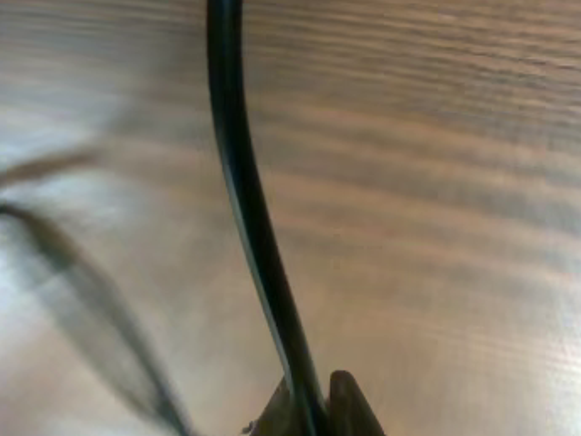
Distance from camera: which is greater, point (115, 371) or point (177, 19)?
Answer:
Point (115, 371).
What's the range from the camera to point (95, 59)? Round it. Write numbers in words.
Answer:
Six inches.
how far between point (177, 19) and point (115, 371)
Round it. Write numbers in words.
Answer:
Five inches.
Camera-to-point (324, 164) range? Round it. Write numbers in words.
Answer:
Five inches.
Estimate the distance between the camera and point (307, 79). Round it. Write numbers in words.
Answer:
Five inches.
Give me the depth of point (317, 199). Round it. Write numbers in words.
Answer:
Six inches.
